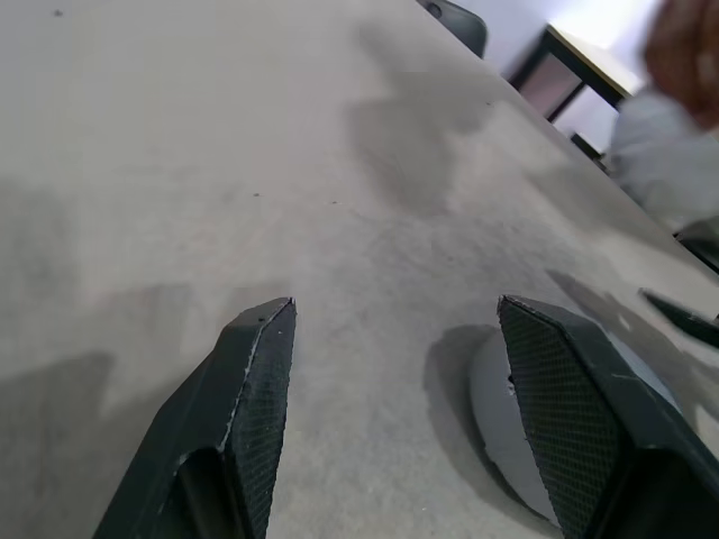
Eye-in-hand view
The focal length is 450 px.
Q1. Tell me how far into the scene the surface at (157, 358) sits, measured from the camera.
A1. 4.7 inches

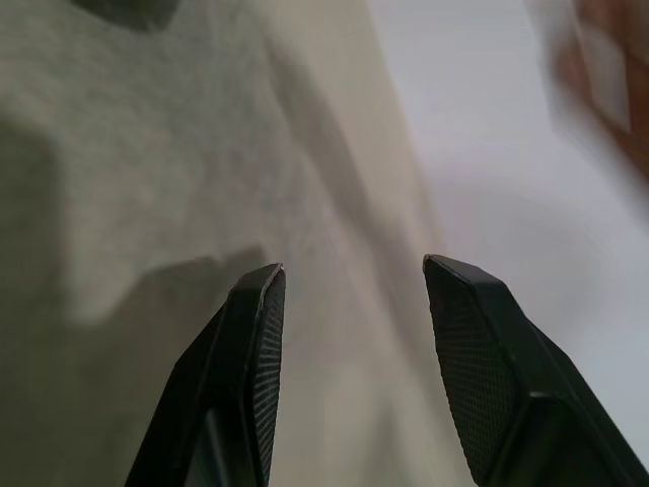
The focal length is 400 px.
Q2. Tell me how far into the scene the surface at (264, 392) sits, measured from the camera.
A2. 2.8 inches

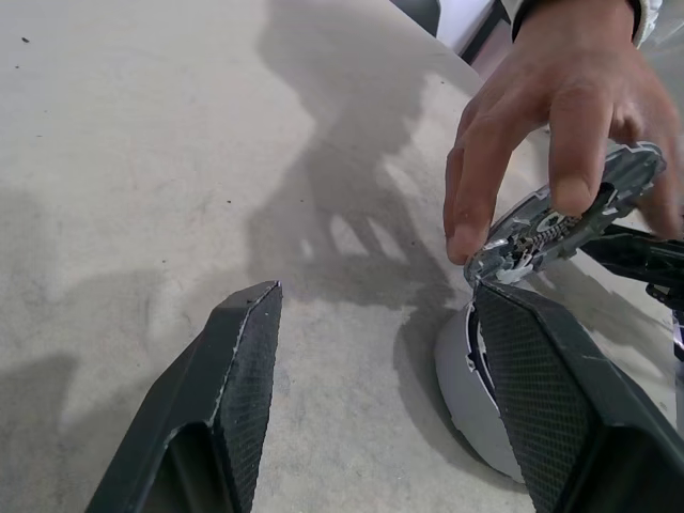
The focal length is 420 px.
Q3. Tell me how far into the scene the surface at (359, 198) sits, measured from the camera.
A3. 9.5 inches

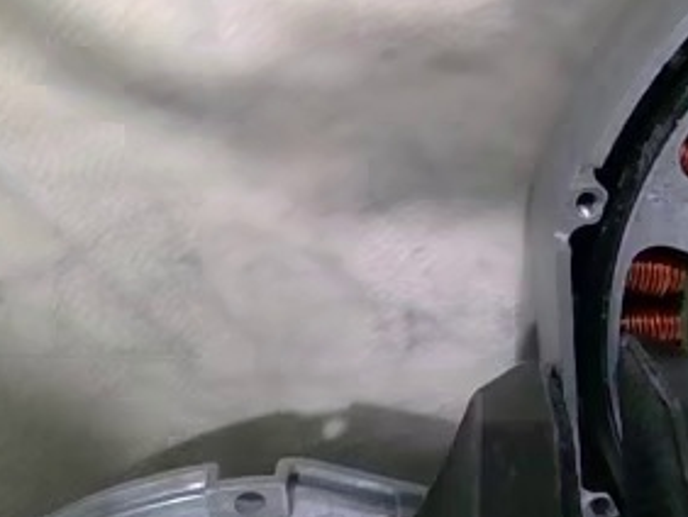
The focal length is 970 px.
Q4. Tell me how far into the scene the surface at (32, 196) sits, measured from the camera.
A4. 4.5 inches

